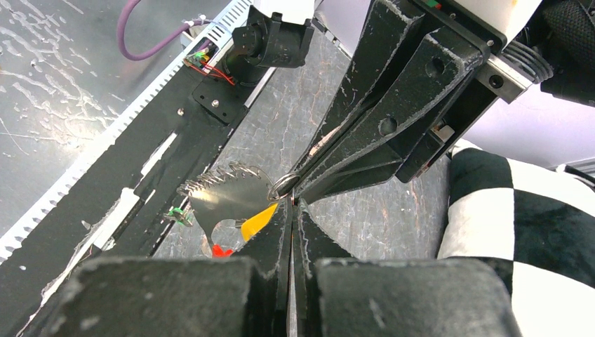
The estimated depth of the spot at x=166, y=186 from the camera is 15.5 in.
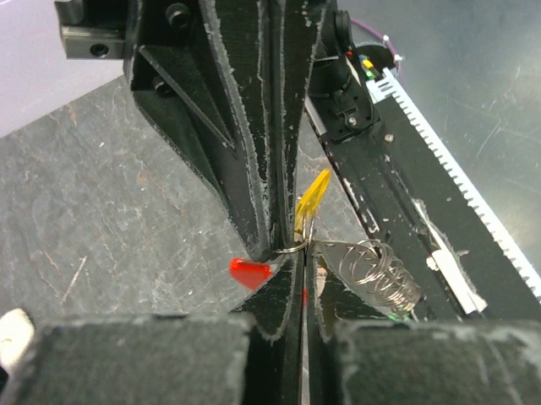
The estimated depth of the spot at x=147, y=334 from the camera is 1.3 in.
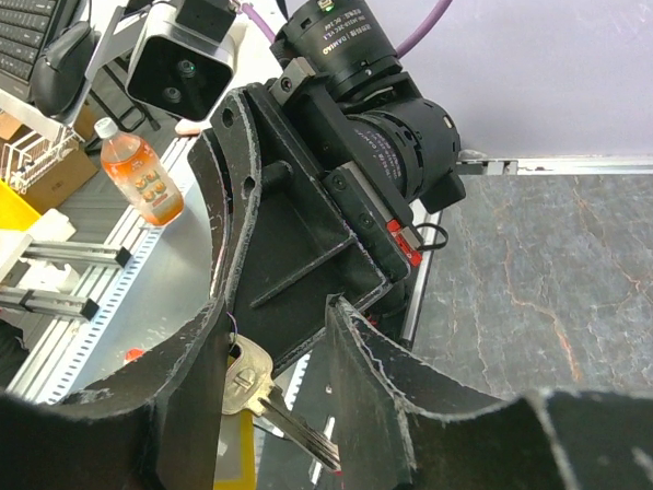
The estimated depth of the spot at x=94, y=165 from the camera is 99.2 in.
